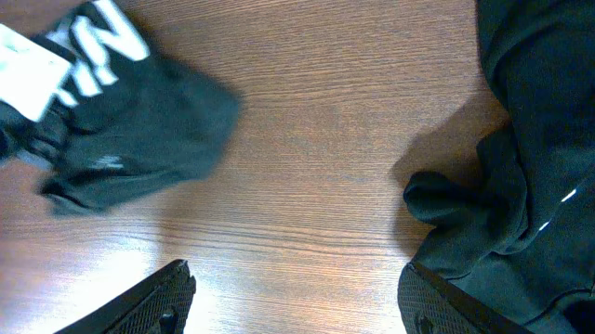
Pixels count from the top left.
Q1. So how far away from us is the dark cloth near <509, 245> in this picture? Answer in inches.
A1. 9.0in.

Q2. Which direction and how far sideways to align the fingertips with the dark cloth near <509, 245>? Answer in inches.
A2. 6.4in to the right.

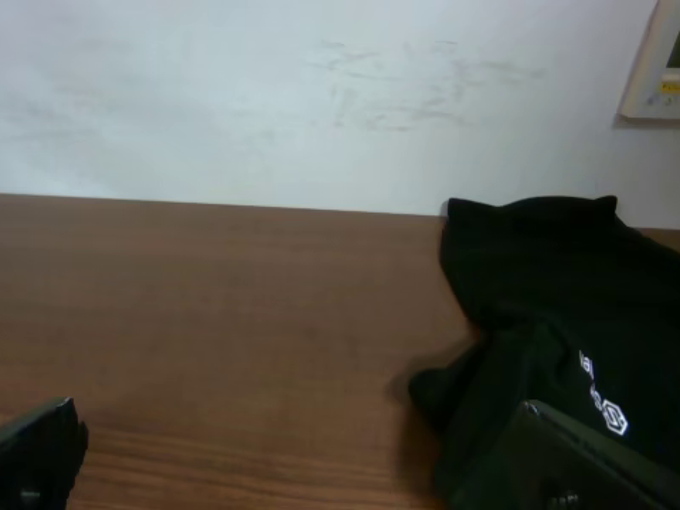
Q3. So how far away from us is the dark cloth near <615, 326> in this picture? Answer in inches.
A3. 15.5in.

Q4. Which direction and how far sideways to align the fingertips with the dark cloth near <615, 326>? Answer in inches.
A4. 10.8in to the right.

